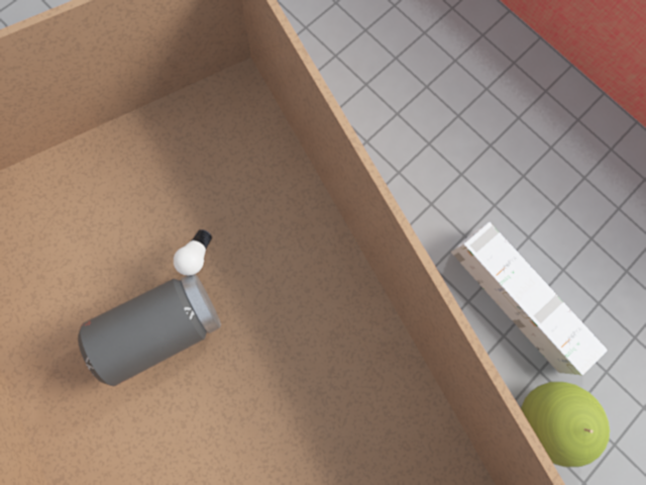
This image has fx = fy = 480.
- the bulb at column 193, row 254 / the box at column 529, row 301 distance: 0.338 m
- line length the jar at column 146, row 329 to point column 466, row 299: 0.333 m
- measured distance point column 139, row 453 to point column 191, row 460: 0.051 m
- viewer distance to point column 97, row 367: 0.421 m
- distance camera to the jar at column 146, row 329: 0.430 m
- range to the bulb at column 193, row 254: 0.450 m
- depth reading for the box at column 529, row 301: 0.485 m
